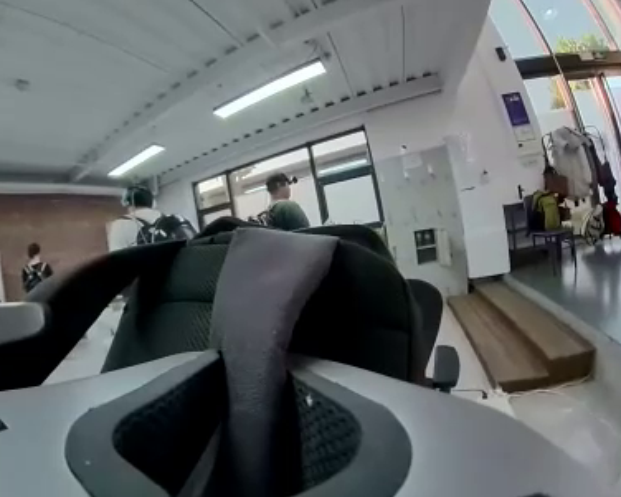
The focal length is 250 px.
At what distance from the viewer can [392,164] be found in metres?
3.237

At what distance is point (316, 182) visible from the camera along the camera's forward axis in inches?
167.17

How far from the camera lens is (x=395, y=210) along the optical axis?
3.330 metres

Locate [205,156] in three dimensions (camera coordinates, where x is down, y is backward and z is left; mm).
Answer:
(-1882, -4473, 2032)

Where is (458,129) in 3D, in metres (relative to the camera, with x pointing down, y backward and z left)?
(-1.606, -3.292, -2.176)

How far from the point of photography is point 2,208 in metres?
2.015

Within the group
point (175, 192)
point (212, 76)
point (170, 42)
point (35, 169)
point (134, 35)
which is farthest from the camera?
point (175, 192)

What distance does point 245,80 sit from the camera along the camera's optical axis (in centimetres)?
247.8

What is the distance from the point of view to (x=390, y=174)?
3.268 m

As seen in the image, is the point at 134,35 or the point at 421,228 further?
the point at 421,228

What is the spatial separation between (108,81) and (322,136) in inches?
127.63

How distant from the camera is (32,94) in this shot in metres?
1.186

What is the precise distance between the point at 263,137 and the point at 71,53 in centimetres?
321.8

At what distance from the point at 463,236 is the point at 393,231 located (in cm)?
87.6

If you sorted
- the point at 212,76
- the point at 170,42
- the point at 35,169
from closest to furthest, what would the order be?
1. the point at 170,42
2. the point at 212,76
3. the point at 35,169

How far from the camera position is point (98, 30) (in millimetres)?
1041

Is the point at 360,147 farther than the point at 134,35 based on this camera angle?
Yes

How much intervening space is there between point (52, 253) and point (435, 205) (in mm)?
6029

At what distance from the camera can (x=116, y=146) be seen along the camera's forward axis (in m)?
2.549

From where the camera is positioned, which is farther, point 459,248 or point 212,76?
point 459,248

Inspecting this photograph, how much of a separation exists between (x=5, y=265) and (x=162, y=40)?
419.8 cm

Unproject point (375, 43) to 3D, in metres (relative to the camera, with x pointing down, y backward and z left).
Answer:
(-2.205, -2.345, -0.859)

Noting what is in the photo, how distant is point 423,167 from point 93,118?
421.9cm
